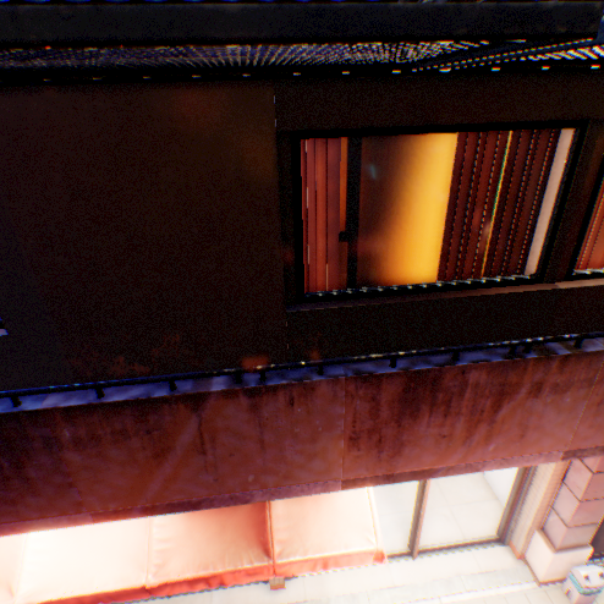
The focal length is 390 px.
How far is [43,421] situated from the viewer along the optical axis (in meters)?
2.55

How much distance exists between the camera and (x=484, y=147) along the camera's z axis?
3817 millimetres

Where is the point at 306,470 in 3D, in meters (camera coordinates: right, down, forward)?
(0.04, 1.35, 3.08)

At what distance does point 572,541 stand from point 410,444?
5.00m

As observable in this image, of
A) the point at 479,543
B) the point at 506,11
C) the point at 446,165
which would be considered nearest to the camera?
the point at 506,11

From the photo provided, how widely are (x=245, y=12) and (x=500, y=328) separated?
14.3 ft

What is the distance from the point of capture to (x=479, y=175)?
3.93m

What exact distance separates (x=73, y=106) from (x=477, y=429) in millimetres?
3966

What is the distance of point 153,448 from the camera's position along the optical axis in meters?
2.77

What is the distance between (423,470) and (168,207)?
10.2 feet

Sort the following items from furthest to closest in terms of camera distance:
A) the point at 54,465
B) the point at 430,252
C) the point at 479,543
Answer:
the point at 479,543 → the point at 430,252 → the point at 54,465

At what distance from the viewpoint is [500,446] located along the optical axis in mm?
3251

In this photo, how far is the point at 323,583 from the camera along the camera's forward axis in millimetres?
6393

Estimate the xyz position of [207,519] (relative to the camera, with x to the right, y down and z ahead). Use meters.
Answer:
(-1.08, 2.49, 4.40)

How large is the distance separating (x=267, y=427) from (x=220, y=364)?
144 centimetres

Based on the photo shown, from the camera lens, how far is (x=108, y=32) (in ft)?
2.63

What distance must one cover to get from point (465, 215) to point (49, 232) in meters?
3.92

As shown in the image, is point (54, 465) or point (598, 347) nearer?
point (54, 465)

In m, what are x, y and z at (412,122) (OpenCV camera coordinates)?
(0.92, -1.48, 3.29)

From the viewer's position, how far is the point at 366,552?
4232 mm

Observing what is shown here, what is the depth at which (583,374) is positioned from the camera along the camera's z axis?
299 cm

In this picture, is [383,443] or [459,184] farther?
[459,184]

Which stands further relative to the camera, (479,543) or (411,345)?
(479,543)
